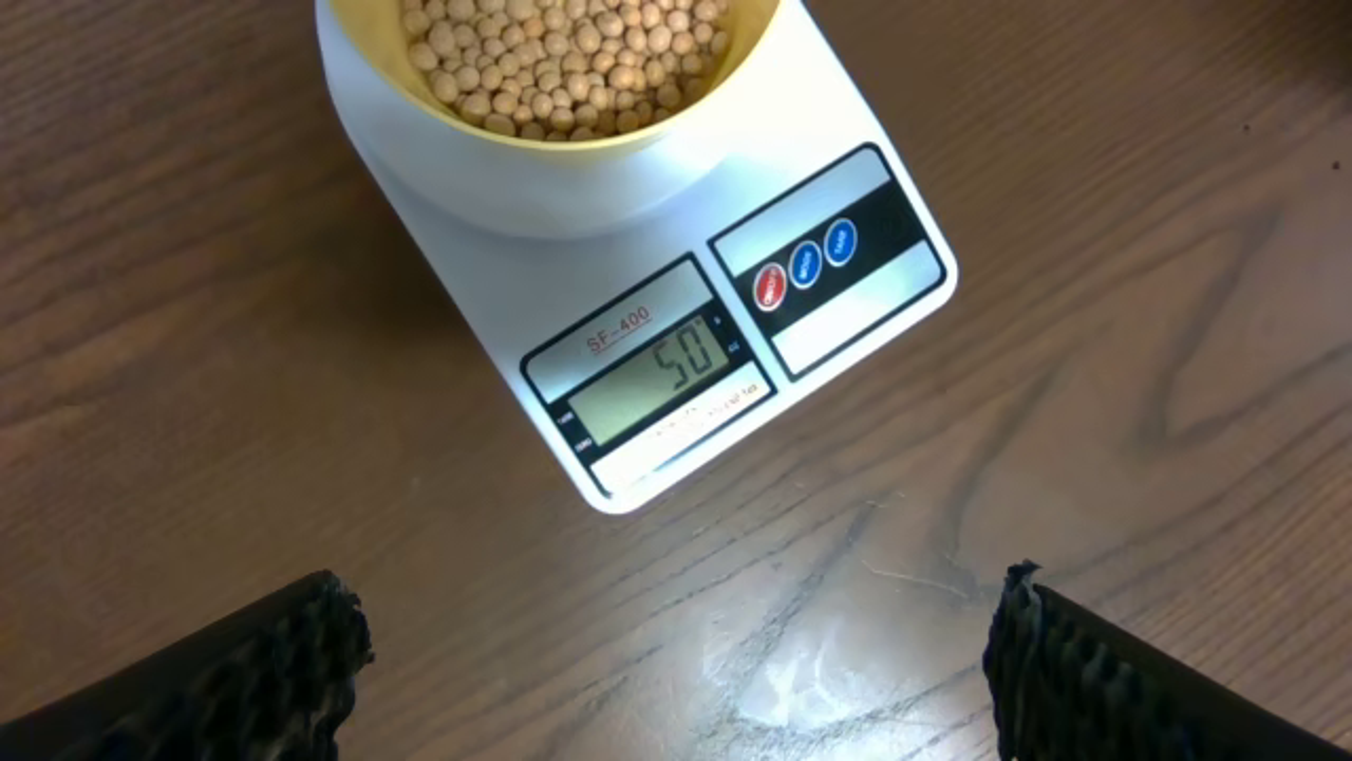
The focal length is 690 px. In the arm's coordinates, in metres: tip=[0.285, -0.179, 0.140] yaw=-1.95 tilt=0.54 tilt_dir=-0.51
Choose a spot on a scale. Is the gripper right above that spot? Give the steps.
Scale: at (664, 324)
Where the gripper would land: (645, 510)
Gap right in the picture ≈ 0.004 m
Gap up in the picture ≈ 0.062 m
Picture right, in the arm's axes = (cos(yaw), sin(yaw)) = (cos(-1.95), sin(-1.95)) = (-0.370, -0.929)
Picture up, in the arm's axes = (-sin(yaw), cos(yaw)) = (0.929, -0.370)
Move = gap right × picture right + gap up × picture up = 0.004 × (-0.370, -0.929) + 0.062 × (0.929, -0.370) = (0.056, -0.027) m
New position = tip + move = (0.285, -0.179) + (0.056, -0.027) = (0.341, -0.206) m
Length of the move = √(0.056² + (-0.027)²) = 0.062 m
Lined up (within 0.02 m)? 0.062 ≥ 0.02, so no
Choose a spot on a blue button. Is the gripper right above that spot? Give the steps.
Blue button: at (841, 235)
Where the gripper would land: (645, 510)
Gap right in the picture ≈ 0.064 m
Gap up in the picture ≈ 0.094 m
Picture right, in the arm's axes = (cos(yaw), sin(yaw)) = (cos(-1.95), sin(-1.95)) = (-0.370, -0.929)
Picture up, in the arm's axes = (-sin(yaw), cos(yaw)) = (0.929, -0.370)
Move = gap right × picture right + gap up × picture up = 0.064 × (-0.370, -0.929) + 0.094 × (0.929, -0.370) = (0.064, -0.094) m
New position = tip + move = (0.285, -0.179) + (0.064, -0.094) = (0.349, -0.273) m
Length of the move = √(0.064² + (-0.094)²) = 0.114 m
Lined up (within 0.02 m)? 0.114 ≥ 0.02, so no
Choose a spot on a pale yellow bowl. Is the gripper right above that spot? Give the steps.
Pale yellow bowl: at (368, 39)
Where the gripper would land: (645, 510)
Gap right in the picture ≈ -0.069 m
Gap up in the picture ≈ 0.120 m
Picture right, in the arm's axes = (cos(yaw), sin(yaw)) = (cos(-1.95), sin(-1.95)) = (-0.370, -0.929)
Picture up, in the arm's axes = (-sin(yaw), cos(yaw)) = (0.929, -0.370)
Move = gap right × picture right + gap up × picture up = -0.069 × (-0.370, -0.929) + 0.120 × (0.929, -0.370) = (0.137, 0.020) m
New position = tip + move = (0.285, -0.179) + (0.137, 0.020) = (0.422, -0.159) m
Length of the move = √(0.137² + 0.020²) = 0.138 m
Lined up (within 0.02 m)? 0.138 ≥ 0.02, so no
